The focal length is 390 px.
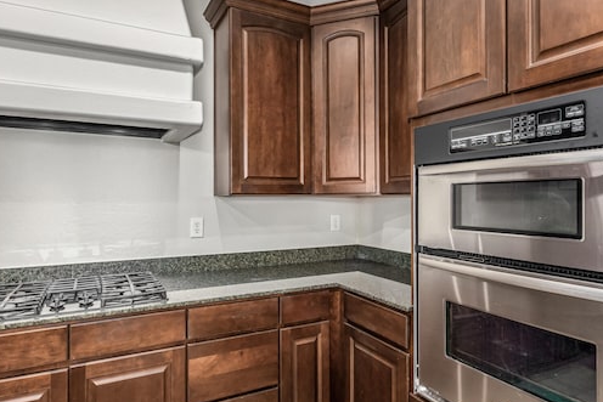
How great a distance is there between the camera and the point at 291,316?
6.36 feet

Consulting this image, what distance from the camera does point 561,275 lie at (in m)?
1.11

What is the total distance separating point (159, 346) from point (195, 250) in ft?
2.47

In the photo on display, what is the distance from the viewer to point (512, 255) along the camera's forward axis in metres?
1.23

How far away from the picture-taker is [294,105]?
88.8 inches

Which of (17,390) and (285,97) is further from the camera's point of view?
(285,97)

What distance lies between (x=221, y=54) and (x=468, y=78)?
137cm

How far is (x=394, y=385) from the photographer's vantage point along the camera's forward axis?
1.71 m

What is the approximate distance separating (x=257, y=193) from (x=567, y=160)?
142 centimetres

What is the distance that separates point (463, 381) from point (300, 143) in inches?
56.2

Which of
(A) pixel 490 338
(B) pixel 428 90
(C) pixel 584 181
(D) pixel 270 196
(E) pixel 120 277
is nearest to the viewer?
(C) pixel 584 181

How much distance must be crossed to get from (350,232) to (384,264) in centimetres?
35

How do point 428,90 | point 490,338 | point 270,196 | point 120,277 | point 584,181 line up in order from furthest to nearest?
point 270,196 > point 120,277 > point 428,90 > point 490,338 > point 584,181

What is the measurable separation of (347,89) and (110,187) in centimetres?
143

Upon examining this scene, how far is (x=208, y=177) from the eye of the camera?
7.66 feet

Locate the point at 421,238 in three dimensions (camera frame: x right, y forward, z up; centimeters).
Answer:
(47, 157, -15)

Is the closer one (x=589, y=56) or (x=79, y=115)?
(x=589, y=56)

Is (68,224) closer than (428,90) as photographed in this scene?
No

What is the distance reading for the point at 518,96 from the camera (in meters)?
1.26

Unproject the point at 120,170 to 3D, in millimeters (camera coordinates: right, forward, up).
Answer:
(-991, 2080, 166)

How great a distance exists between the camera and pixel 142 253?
7.02ft

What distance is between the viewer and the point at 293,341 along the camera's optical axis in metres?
1.95

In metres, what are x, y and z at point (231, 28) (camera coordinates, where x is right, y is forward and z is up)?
(-0.38, 2.08, 0.92)
